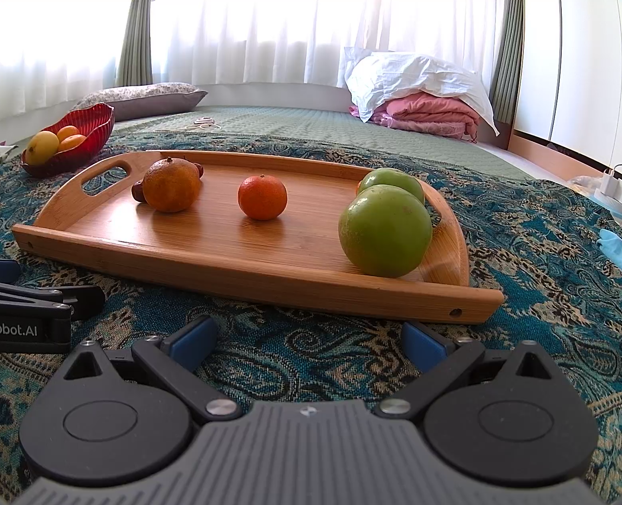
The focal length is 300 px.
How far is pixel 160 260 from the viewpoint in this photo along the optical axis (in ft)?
0.505

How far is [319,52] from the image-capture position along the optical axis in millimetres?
1366

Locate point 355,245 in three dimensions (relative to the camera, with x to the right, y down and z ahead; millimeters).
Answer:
(26, -4, 173)

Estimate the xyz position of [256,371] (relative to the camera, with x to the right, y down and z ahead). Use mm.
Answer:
(-25, 55, 128)

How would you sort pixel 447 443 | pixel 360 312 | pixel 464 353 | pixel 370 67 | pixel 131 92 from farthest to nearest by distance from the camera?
pixel 370 67
pixel 131 92
pixel 360 312
pixel 464 353
pixel 447 443

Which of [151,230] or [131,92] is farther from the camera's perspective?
[131,92]

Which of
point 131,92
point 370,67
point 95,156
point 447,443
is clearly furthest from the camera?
point 370,67

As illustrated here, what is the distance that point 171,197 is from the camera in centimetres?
22.2

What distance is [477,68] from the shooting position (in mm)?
1318

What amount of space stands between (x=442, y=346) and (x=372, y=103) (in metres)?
1.332

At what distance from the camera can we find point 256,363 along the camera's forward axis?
13.2 centimetres

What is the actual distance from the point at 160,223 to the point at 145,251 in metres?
0.080

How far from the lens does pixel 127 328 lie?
0.445 ft

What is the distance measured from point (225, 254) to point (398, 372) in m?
0.133

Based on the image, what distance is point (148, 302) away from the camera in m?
0.155

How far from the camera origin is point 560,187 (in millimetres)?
548

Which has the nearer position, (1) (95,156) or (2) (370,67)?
(1) (95,156)

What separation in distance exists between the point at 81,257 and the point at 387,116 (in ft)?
4.262

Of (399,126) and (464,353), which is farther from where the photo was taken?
(399,126)

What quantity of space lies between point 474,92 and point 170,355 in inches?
60.90

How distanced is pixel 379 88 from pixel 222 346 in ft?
4.404

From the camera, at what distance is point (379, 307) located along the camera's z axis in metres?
0.158

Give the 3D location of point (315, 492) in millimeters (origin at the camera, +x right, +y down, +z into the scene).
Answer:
(1, 38, 35)
